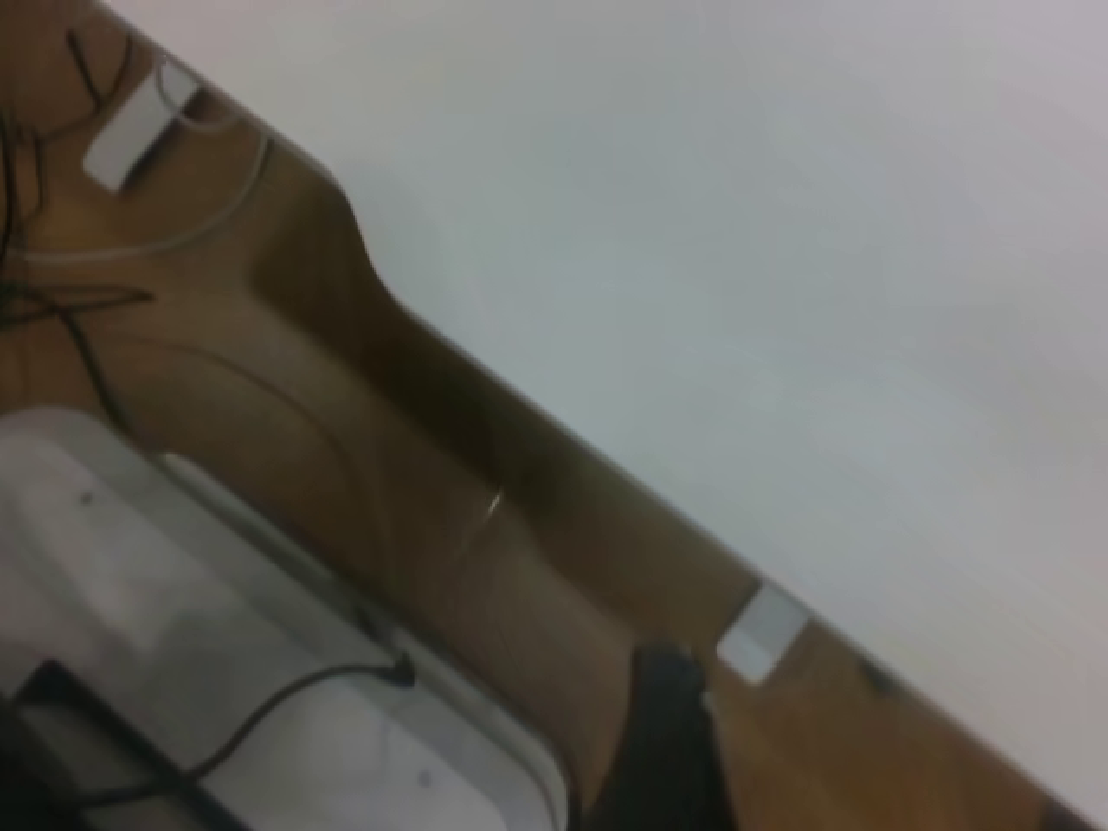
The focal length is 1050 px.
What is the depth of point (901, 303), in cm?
38.3
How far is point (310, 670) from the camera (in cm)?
67.2
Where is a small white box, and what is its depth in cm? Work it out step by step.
Pixel: (130, 130)
Endpoints: (119, 109), (158, 141)
Size in the image = sqrt((158 - 119)^2 + (141 - 109)^2) = 50 px
True size: about 6.9 cm
Depth = focal length * true size / size in the image = 1050 * 6.9 / 50 = 144.9 cm
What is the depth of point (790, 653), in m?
1.18
